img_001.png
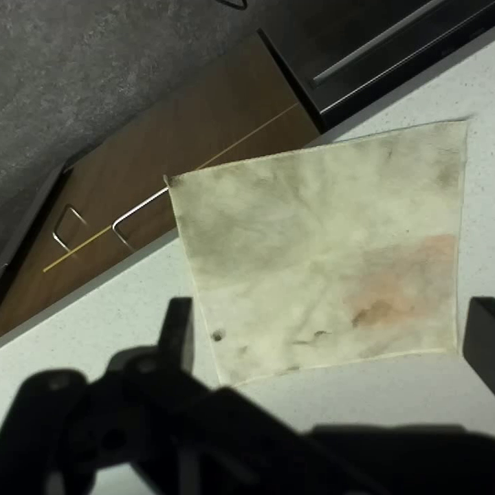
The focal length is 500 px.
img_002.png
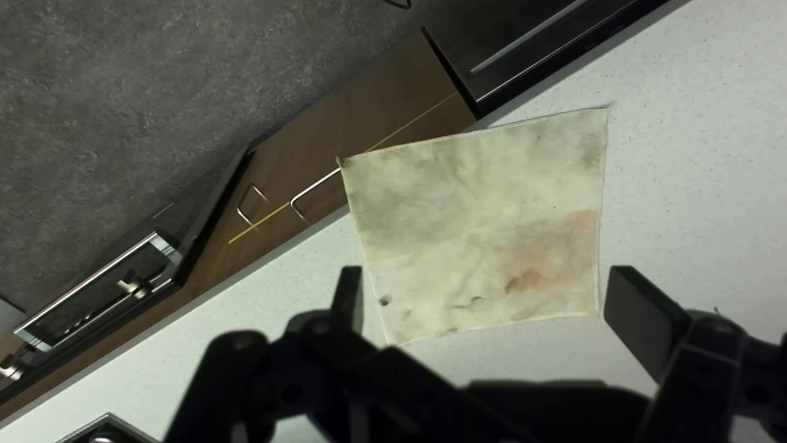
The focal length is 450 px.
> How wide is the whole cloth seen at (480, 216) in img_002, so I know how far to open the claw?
Something like 11.4 in.
